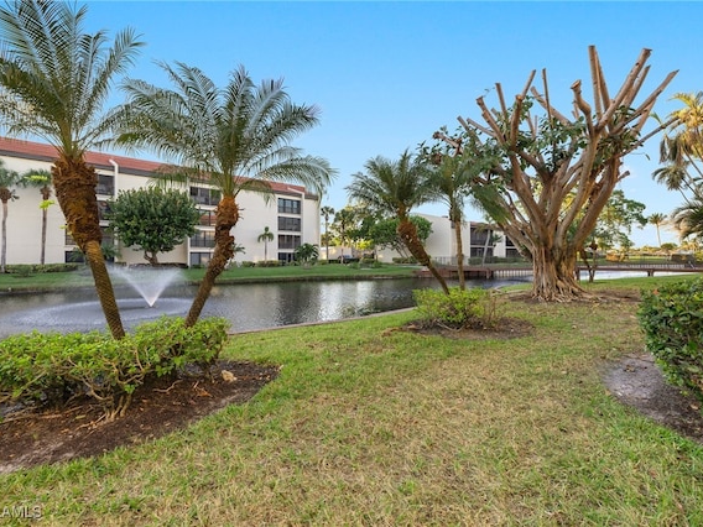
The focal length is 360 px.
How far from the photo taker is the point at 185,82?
5.90m

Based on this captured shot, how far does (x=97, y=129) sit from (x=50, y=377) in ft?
12.8

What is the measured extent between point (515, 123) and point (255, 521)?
11.1 meters

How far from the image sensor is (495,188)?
11.3 meters

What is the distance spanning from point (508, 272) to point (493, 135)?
31.5 metres

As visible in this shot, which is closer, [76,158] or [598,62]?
[76,158]

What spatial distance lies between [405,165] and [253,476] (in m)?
9.47

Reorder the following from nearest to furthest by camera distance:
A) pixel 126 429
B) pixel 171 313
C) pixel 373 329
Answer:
pixel 126 429
pixel 373 329
pixel 171 313

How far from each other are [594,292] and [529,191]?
4799 millimetres

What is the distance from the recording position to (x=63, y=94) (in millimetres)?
4769

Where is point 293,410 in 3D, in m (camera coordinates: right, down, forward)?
(-0.59, 1.51, 3.67)

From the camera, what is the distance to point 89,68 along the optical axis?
16.3 ft

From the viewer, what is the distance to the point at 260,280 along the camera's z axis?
2706cm

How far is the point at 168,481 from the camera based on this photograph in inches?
100

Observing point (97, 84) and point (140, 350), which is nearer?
point (140, 350)

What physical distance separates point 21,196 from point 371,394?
41.9 meters

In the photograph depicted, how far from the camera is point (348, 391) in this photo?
416 centimetres

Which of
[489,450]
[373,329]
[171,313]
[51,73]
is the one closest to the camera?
[489,450]

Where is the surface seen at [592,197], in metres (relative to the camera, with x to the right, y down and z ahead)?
(8.77, -2.41, 12.98)

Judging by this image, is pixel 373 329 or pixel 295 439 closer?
pixel 295 439

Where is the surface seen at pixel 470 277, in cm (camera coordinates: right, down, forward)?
(1222, 146, 3648)

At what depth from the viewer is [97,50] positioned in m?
4.95

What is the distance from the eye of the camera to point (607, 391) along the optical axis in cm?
394
